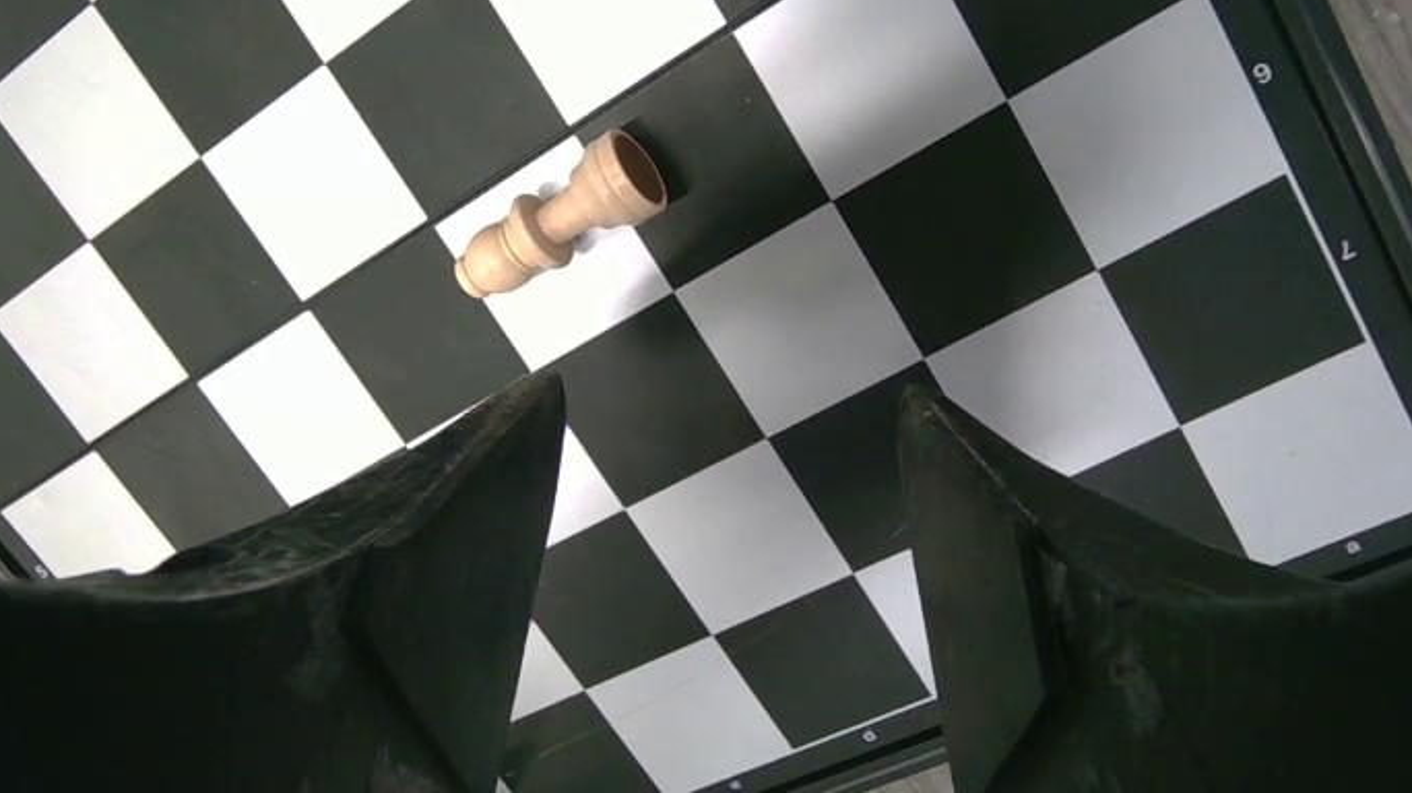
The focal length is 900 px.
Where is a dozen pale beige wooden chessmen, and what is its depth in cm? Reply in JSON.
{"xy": [612, 195], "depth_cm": 15.8}
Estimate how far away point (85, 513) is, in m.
0.21
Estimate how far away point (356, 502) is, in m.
0.09
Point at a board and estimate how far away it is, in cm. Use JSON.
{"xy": [271, 29], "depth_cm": 17.2}
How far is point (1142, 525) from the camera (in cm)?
8.7
